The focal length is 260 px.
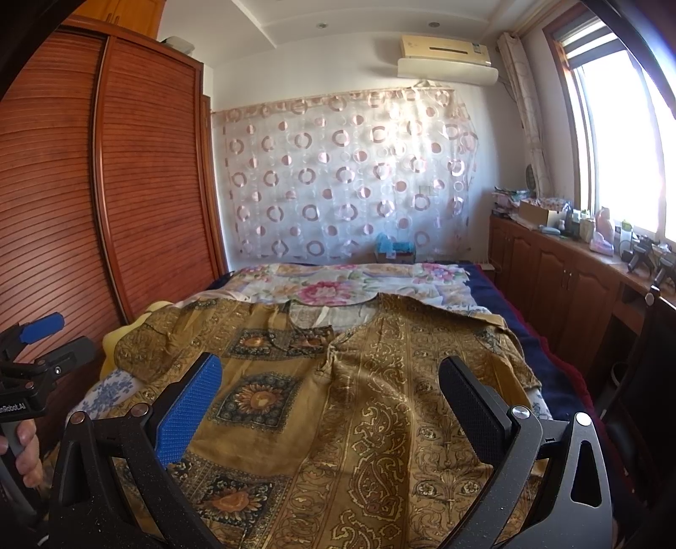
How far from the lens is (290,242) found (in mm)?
2240

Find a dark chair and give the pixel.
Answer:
(641,380)

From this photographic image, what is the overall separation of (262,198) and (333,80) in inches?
47.72

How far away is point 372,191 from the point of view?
2.006 metres

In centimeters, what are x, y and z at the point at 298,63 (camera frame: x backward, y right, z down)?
(-167.3, -28.4, -189.0)

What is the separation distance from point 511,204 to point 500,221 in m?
0.189

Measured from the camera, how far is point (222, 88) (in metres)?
1.803

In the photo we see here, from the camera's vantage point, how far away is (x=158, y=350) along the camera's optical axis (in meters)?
0.367

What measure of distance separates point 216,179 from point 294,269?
1.315m

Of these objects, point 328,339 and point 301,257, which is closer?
point 328,339

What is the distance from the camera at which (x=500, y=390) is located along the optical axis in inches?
9.50

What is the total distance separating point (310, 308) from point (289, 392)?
0.769 feet

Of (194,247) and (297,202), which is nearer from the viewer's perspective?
(194,247)

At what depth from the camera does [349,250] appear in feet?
7.209

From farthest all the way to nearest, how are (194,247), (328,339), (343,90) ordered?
(343,90), (194,247), (328,339)

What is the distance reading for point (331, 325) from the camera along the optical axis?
43.4 centimetres

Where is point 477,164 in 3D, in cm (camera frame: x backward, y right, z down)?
(-176.9, 122.3, -96.4)

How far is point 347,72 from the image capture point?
166.2 centimetres
